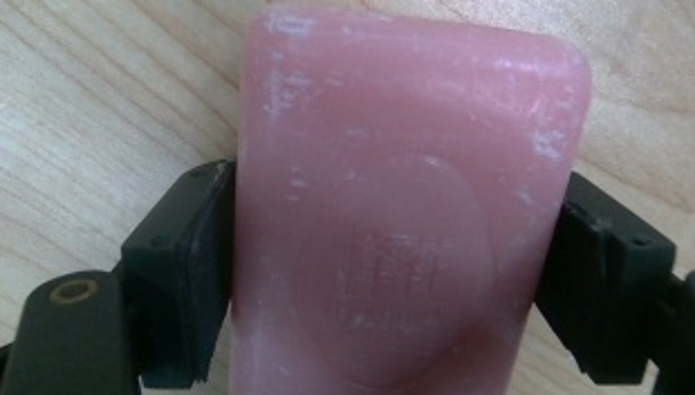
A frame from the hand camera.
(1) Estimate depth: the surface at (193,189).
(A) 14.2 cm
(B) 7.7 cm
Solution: (B)
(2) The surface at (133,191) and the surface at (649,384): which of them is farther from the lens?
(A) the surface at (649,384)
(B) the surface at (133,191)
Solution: (A)
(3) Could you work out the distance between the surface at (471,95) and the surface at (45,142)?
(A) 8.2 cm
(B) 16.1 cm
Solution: (A)
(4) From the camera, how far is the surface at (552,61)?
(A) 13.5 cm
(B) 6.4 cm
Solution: (B)
